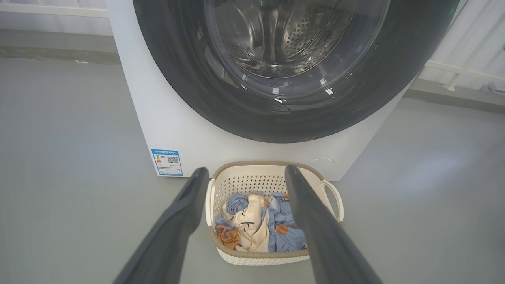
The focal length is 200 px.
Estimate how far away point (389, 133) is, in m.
0.928
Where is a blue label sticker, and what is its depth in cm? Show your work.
Location: (167, 160)
Endpoints: (155, 162), (180, 162)
Size in the image = 180 - 155 = 25 px
Physical size ≈ 6.7 cm
Distance = focal length × physical size / size in the image = 200 × 6.7 / 25 = 53.6 cm
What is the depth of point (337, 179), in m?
0.635
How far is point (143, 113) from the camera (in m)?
0.412
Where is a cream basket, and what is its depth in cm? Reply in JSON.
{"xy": [242, 176], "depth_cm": 52.5}
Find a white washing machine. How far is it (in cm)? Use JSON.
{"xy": [269, 79], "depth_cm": 41.7}
